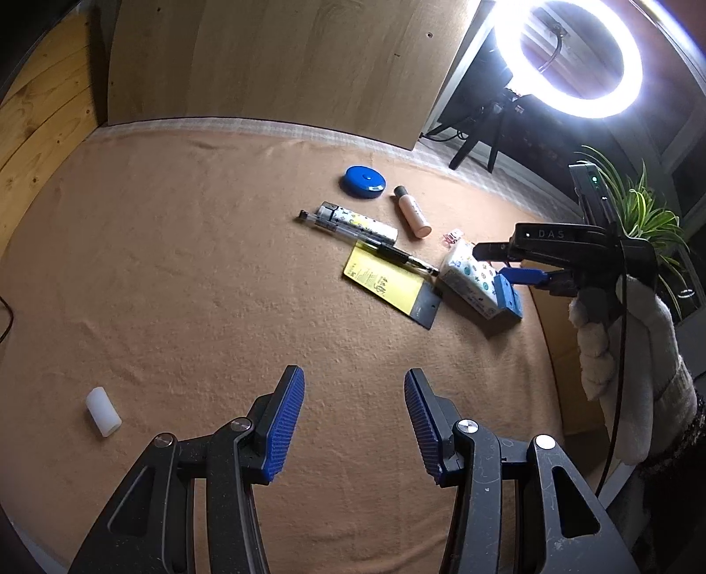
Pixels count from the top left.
1. Who is nearer to the camera, the tissue pack at pixel [468, 278] or the point at [553, 173]? Return JSON.
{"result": "tissue pack at pixel [468, 278]"}
2. The point at [516, 373] from the tissue pack at pixel [468, 278], distance, in inches? Return JSON.
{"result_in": 4.6}
3. Which is further into the scene, the point at [273, 110] or the point at [349, 325]? Return JSON.
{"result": "point at [273, 110]"}
4. Calculate the distance from the point at [559, 290] to the point at [198, 172]. [inches] Return JSON.
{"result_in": 16.3}
